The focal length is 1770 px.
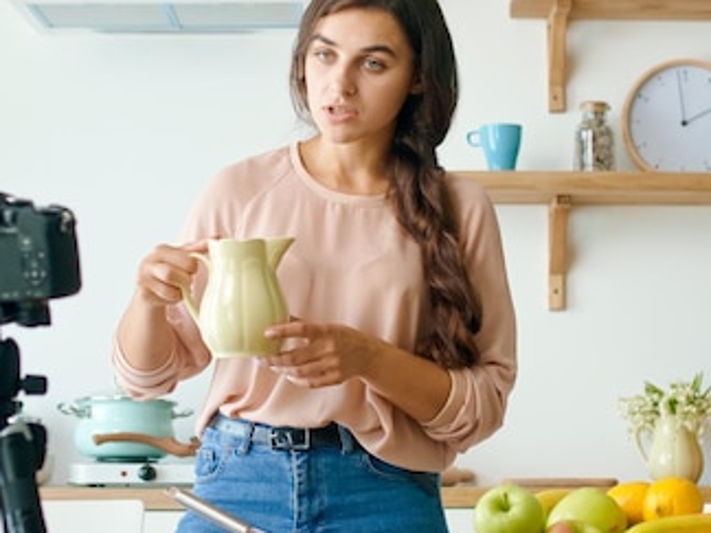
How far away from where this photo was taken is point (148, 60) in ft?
12.9

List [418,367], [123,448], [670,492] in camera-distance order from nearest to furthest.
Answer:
[670,492], [418,367], [123,448]

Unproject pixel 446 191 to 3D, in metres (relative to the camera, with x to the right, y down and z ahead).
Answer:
(0.11, -0.09, 2.08)

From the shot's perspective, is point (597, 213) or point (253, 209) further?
point (597, 213)

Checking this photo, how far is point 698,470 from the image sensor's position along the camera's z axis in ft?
12.1

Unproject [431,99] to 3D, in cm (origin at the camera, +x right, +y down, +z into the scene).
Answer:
(9, -20, 208)

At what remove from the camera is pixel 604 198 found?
3.87 m

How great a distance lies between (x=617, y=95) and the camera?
13.0ft

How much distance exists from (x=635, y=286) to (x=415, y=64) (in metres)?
1.97

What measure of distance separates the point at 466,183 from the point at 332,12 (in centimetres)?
26

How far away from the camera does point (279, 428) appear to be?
77.6 inches

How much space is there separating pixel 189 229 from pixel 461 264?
337mm

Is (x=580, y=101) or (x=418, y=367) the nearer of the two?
(x=418, y=367)

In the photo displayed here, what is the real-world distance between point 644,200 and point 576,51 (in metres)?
0.37

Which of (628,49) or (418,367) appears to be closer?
(418,367)

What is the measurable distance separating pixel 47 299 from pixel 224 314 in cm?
59

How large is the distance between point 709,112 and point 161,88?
3.99 feet

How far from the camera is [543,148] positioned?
3942mm

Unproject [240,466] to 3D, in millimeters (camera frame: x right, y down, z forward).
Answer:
(-130, 225, 1986)

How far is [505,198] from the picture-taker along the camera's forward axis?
3.86 m

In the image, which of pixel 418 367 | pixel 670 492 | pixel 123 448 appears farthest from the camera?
pixel 123 448

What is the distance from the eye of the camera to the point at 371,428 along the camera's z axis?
1.97m

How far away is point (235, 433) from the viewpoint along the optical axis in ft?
6.57
